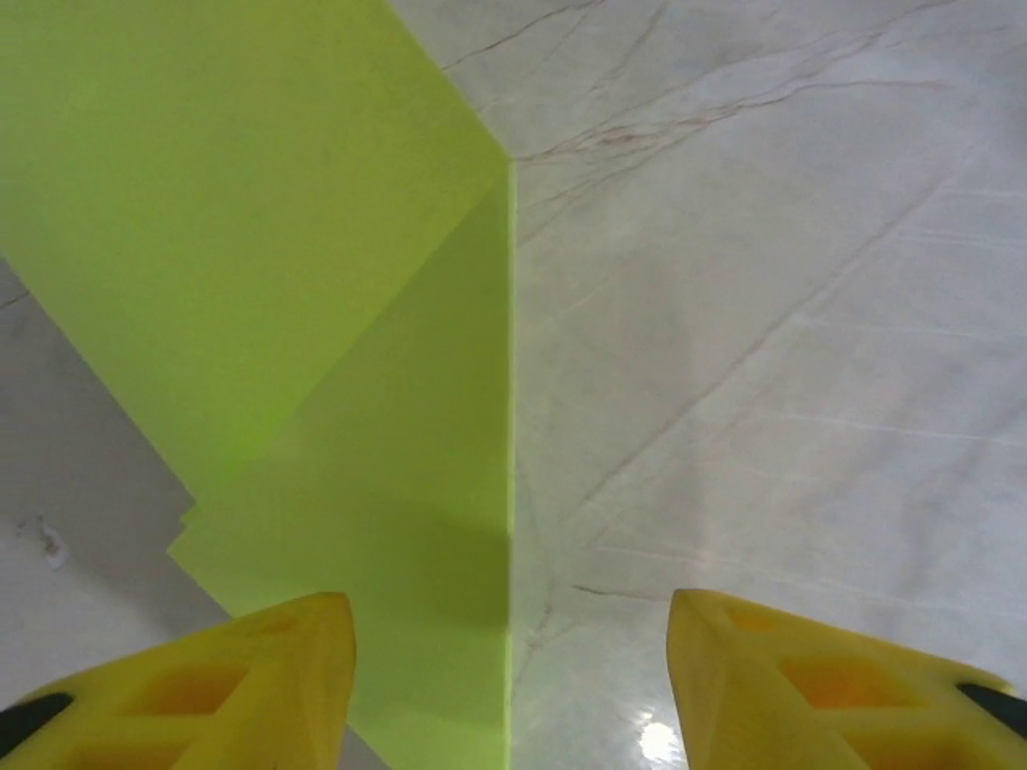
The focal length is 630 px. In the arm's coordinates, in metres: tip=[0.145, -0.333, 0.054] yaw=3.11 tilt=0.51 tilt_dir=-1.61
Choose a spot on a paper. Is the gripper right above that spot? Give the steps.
Paper: pixel (254, 209)
Spot straight below the gripper: (507, 567)
Gap right in the picture ≈ -0.052 m
Gap up in the picture ≈ 0.075 m
Picture right, in the arm's axes = (cos(yaw), sin(yaw)) = (cos(3.11), sin(3.11)) = (-1.000, 0.032)
Picture up, in the arm's axes = (-sin(yaw), cos(yaw)) = (-0.032, -1.000)
Move = gap right · picture right + gap up · picture up = -0.052 · (-1.000, 0.032) + 0.075 · (-0.032, -1.000) = (0.050, -0.077) m
Goal = tip + move = (0.145, -0.333) + (0.050, -0.077) = (0.195, -0.410) m
Distance to move = √(0.050² + (-0.077)²) = 0.092 m
Lined up (within 0.02 m)? 0.092 ≥ 0.02, so no
